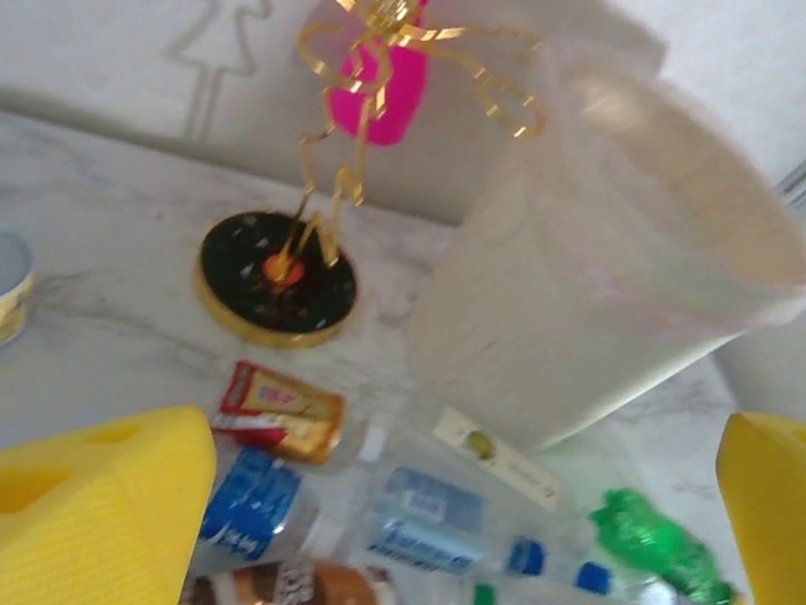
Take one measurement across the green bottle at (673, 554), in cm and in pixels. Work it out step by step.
Real size ≈ 4.9 cm
Opposite edges: (657, 575), (690, 533)
Size in pixels = √((690 − 657)² + (575 − 533)²) = 53 px
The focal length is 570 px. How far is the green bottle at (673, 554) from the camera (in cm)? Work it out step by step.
Distance from the camera = focal length × real size ÷ size in pixels = 570 × 4.9 ÷ 53 = 52.7 cm
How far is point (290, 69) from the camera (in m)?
0.573
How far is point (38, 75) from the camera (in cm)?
53.3
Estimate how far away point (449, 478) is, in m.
0.462
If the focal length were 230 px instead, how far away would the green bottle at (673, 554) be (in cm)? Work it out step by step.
Distance from the camera = focal length × real size ÷ size in pixels = 230 × 4.9 ÷ 53 = 21.3 cm
